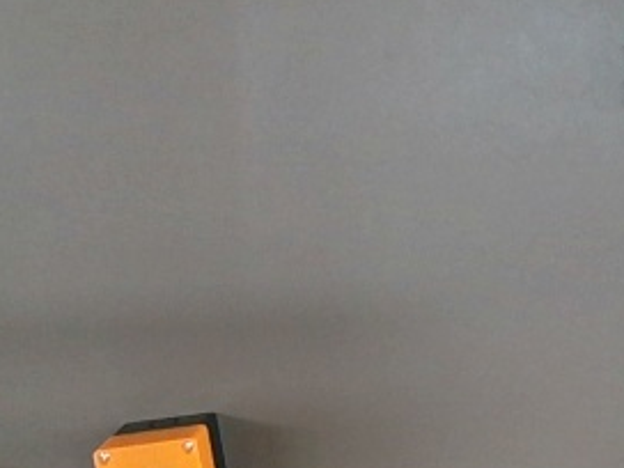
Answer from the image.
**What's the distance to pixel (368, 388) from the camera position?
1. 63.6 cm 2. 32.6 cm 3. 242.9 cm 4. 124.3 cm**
1. 63.6 cm

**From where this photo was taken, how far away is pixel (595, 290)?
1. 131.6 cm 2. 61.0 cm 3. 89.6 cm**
2. 61.0 cm

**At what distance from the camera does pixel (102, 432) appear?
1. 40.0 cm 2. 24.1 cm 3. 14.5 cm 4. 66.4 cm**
4. 66.4 cm

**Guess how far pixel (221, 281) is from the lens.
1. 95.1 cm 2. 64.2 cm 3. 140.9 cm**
2. 64.2 cm

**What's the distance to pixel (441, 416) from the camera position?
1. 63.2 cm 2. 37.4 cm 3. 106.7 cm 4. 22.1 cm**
1. 63.2 cm

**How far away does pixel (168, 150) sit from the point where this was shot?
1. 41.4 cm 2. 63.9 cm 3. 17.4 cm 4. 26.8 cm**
2. 63.9 cm

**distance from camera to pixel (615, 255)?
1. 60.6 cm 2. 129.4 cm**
1. 60.6 cm

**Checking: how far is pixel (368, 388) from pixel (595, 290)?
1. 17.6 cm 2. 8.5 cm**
1. 17.6 cm

